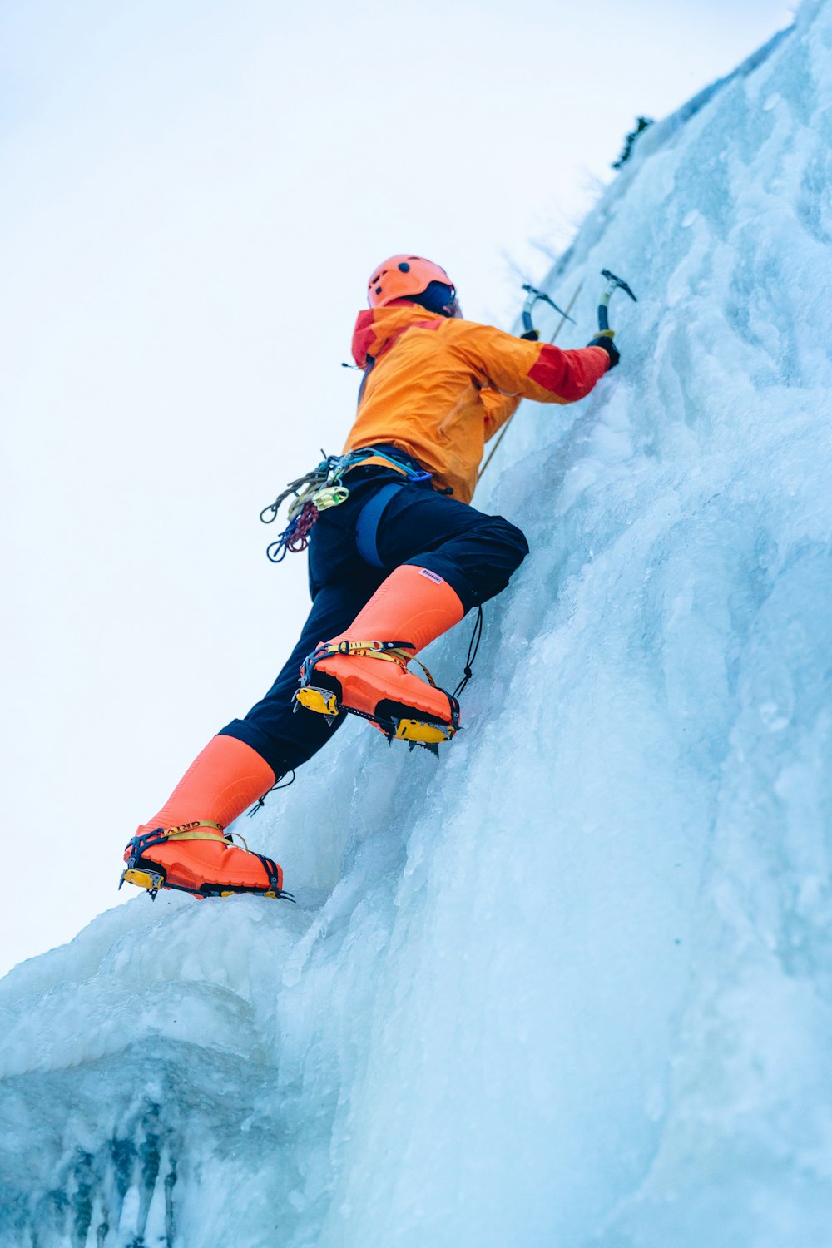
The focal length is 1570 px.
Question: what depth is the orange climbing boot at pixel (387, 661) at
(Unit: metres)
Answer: Around 2.77 m

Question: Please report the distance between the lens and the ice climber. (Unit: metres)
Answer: Around 3.25 m

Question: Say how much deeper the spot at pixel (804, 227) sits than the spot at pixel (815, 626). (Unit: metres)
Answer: Around 1.43 m

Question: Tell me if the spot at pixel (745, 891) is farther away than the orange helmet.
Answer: No

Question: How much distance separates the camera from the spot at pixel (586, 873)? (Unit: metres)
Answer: Around 2.39 m

